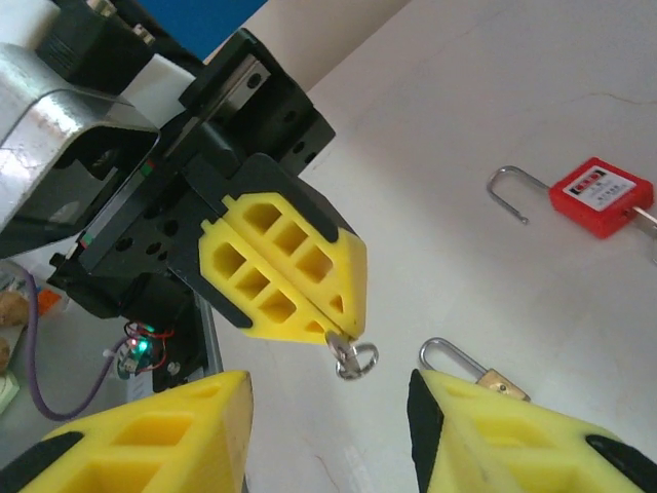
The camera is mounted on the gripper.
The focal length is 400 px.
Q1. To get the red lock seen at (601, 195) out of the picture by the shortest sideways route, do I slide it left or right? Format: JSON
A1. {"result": "right"}

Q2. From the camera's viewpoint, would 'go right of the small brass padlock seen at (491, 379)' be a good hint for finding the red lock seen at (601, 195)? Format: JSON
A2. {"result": "yes"}

